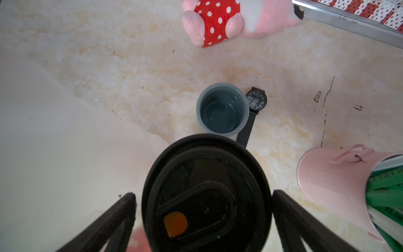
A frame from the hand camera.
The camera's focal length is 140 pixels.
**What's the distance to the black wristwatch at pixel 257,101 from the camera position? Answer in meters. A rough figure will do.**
It's roughly 0.27 m from the lens.

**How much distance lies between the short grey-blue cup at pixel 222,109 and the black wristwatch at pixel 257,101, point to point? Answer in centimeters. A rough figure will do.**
roughly 7 cm

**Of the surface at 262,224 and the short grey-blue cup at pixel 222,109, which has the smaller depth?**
It looks like the surface at 262,224 is nearer.

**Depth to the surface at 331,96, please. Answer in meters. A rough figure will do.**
It's 0.27 m away.

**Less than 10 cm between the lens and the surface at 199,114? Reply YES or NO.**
NO.

